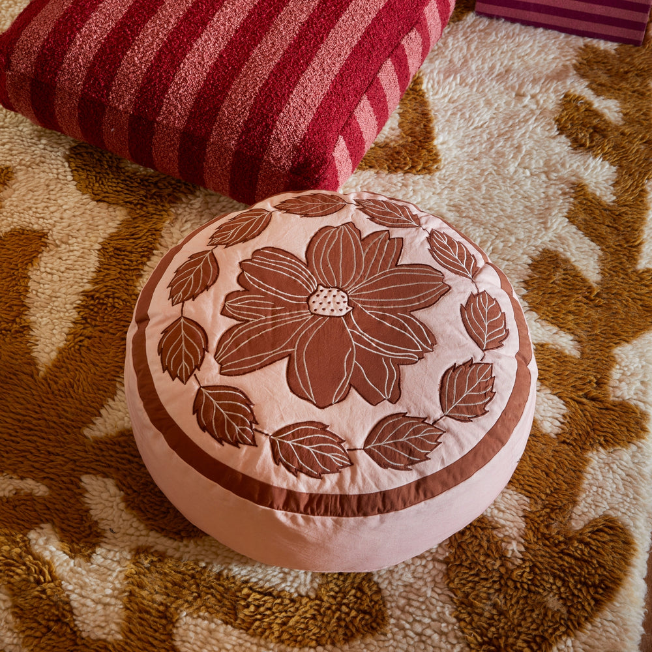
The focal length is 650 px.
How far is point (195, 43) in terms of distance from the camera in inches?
44.3

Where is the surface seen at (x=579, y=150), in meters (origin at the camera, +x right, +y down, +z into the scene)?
(0.58, -0.40, 1.49)

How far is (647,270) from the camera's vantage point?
134 cm

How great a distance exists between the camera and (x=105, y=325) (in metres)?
1.23

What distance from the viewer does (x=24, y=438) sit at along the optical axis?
1.11 metres

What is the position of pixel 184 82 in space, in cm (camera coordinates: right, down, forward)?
(-24, -42, 111)

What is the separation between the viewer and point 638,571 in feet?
3.41

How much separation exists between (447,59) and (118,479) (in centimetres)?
124

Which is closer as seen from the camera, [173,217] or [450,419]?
[450,419]

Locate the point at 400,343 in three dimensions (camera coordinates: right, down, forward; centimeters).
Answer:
(10, 2, 85)

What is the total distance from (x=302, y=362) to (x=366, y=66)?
1.98 feet

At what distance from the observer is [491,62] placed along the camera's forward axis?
161cm

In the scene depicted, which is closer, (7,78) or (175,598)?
(175,598)

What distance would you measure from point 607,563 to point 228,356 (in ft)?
2.28

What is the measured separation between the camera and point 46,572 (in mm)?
993

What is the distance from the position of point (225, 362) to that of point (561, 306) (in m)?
0.76

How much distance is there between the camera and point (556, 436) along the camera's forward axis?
1.16 metres

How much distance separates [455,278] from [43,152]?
1.01m

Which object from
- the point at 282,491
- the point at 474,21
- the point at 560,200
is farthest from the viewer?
the point at 474,21

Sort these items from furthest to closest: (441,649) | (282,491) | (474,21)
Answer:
(474,21), (441,649), (282,491)

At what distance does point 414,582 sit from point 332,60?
0.87 metres

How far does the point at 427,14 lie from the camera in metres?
1.28

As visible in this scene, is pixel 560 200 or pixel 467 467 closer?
pixel 467 467
